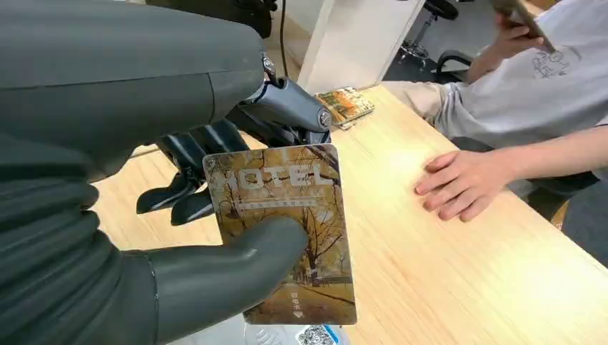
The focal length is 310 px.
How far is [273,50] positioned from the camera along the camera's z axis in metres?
0.466

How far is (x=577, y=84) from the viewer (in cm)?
50.1

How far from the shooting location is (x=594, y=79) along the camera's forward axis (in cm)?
48.5

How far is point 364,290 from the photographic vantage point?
0.266m

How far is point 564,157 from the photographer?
0.392 metres
